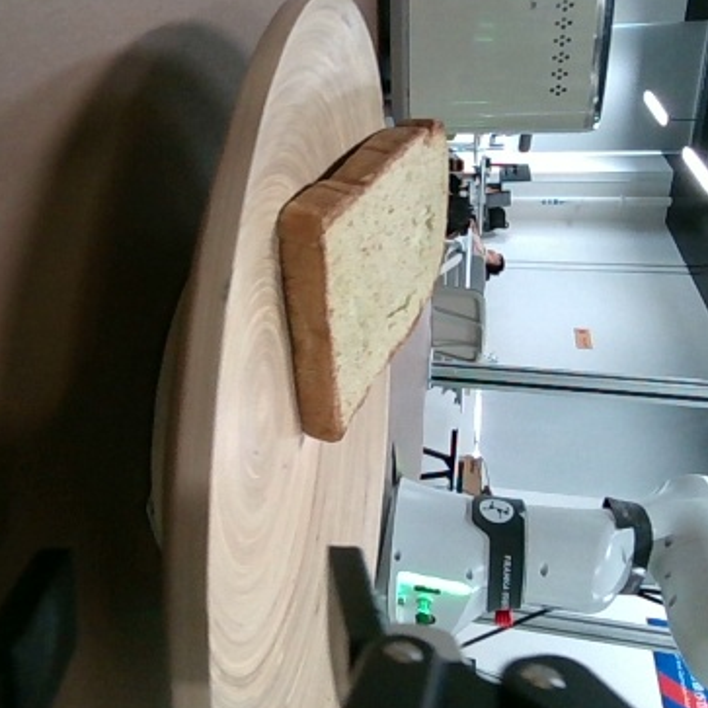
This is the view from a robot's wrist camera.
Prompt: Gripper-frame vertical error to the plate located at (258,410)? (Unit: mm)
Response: 31 mm up

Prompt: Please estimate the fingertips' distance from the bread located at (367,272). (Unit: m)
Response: About 0.108 m

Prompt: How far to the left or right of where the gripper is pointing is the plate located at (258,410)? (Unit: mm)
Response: 13 mm to the right

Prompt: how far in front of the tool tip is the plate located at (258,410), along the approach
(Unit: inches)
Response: About 1.3 in

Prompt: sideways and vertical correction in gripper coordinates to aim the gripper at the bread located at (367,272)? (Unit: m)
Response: 0.047 m to the right and 0.064 m up

